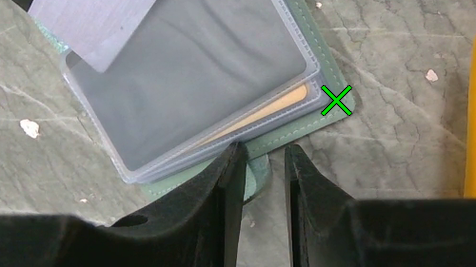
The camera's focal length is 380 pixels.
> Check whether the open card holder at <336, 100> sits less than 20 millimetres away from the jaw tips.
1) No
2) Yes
1
